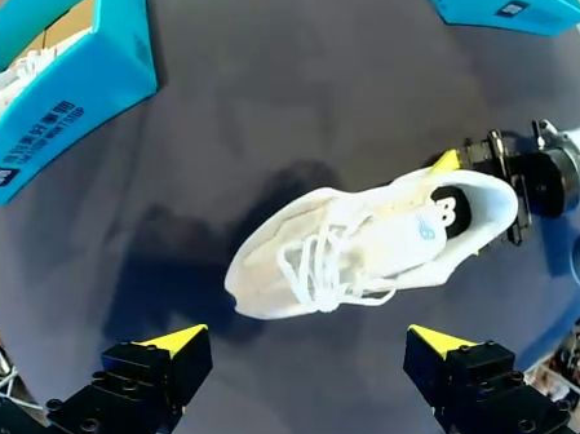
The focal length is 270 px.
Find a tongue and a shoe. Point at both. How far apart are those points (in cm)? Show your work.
Tongue: at (393, 246), depth ≈ 21.1 cm
Shoe: at (339, 247), depth ≈ 20.9 cm
Offset across the image ≈ 4.4 cm
Depth offset = 21.1 − 20.9 = 0.2 cm
Straight-line distance = √(offset across the image² + depth offset²) = √(4.4² + 0.2²) = 4.4 cm
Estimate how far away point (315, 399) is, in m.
0.314
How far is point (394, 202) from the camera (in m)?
0.214
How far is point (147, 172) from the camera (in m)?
0.268
